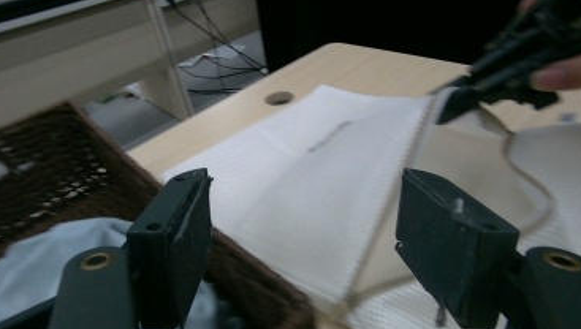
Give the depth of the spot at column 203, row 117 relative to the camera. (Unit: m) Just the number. 0.552
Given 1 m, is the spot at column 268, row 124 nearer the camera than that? Yes.
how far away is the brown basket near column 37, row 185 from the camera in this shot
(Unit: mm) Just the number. 377
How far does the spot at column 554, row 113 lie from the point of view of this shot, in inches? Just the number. 18.4
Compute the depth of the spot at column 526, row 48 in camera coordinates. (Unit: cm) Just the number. 25.2
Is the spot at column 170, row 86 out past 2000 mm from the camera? No.
